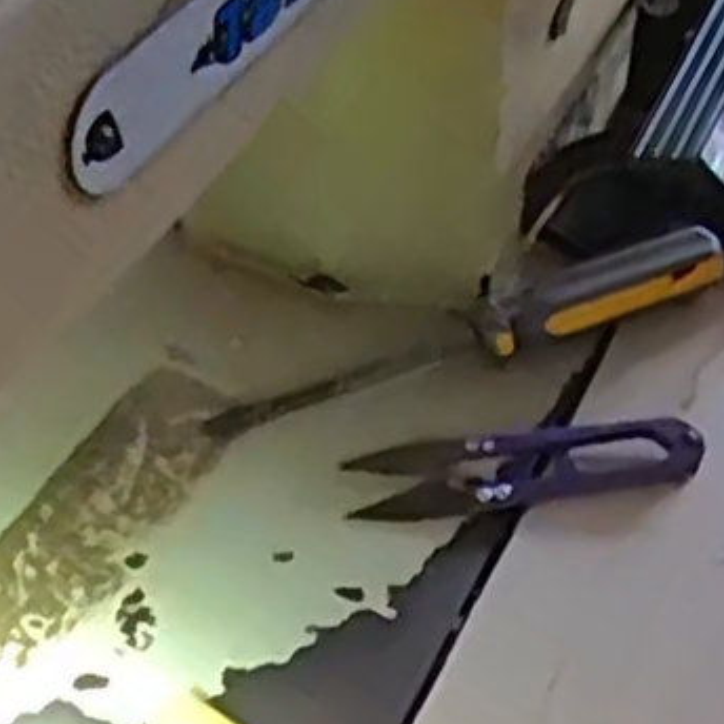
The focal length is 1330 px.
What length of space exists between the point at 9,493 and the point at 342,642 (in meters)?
0.10

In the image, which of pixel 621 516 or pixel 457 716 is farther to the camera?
pixel 621 516

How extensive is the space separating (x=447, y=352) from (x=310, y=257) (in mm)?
53

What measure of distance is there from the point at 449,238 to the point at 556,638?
0.13m

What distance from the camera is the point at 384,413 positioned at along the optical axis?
389 mm

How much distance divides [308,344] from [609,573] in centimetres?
11.3

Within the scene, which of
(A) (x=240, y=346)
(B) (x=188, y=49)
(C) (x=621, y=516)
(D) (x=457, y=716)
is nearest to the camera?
(B) (x=188, y=49)

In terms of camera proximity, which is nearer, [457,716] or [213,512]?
[457,716]

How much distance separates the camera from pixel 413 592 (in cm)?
35.6

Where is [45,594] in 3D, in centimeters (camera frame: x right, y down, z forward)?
(-8.3, 6.1, 35.1)

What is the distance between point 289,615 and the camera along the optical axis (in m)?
0.35

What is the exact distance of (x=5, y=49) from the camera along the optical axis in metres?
0.17

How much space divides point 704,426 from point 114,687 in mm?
182

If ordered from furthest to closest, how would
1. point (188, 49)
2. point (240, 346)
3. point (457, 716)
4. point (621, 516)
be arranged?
point (240, 346), point (621, 516), point (457, 716), point (188, 49)

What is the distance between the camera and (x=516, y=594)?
1.156 feet

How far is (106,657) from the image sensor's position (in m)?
0.34

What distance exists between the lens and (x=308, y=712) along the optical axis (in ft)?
1.08

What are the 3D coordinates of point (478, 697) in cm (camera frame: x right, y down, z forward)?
(2.9, 8.4, 33.3)

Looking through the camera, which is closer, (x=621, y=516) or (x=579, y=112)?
(x=621, y=516)

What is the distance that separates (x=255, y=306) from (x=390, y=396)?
0.187 ft

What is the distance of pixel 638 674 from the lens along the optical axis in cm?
33.9

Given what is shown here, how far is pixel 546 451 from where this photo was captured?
381 mm

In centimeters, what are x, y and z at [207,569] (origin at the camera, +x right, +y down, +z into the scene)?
(-4.1, 5.5, 35.8)
